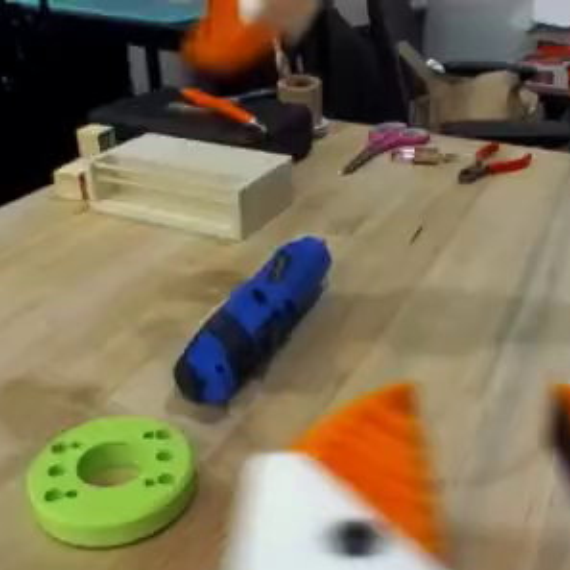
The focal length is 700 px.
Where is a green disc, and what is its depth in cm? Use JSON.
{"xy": [112, 473], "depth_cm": 39.9}
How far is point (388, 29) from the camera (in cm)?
164.4
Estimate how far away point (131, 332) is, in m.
0.532
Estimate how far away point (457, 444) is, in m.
0.429
